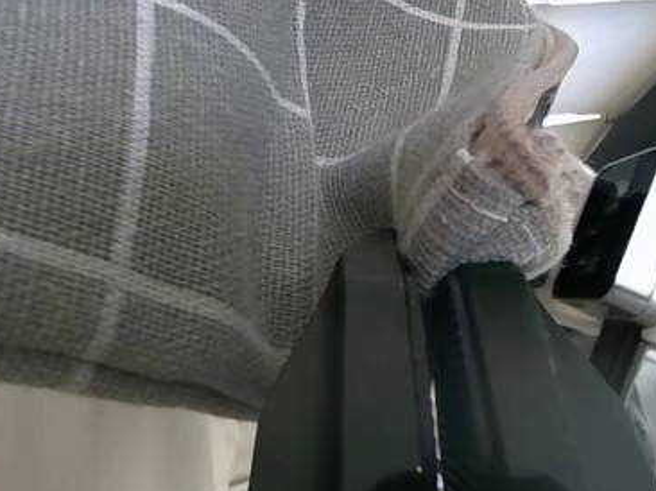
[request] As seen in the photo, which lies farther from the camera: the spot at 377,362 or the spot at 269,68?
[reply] spot at 269,68
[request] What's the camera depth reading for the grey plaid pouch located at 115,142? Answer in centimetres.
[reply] 8.4
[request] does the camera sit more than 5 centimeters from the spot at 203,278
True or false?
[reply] True
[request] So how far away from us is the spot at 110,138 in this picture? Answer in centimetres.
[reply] 8.4
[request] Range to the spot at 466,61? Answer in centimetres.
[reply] 13.8
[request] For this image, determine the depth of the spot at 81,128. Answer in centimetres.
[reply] 8.2
